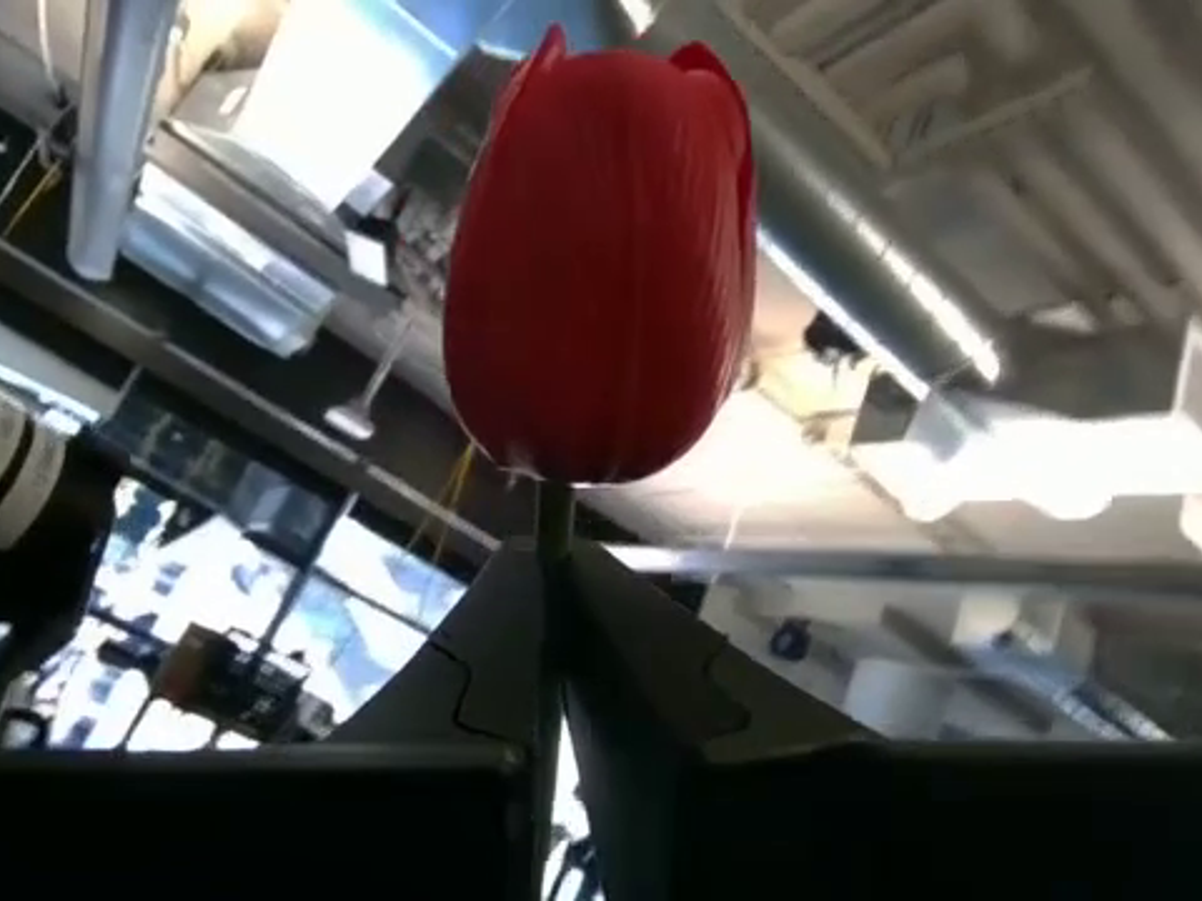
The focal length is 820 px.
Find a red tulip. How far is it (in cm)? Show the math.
Position in the image: (604, 251)
Opposite edges: (580, 480), (626, 50)
Apparent span = sqrt((626 - 580)^2 + (480 - 50)^2) = 432 px
Actual span ≈ 5.0 cm
Depth = focal length * actual span / apparent span = 820 * 5.0 / 432 = 9.5 cm
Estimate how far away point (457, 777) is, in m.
0.034
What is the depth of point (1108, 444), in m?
2.230
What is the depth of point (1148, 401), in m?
2.076
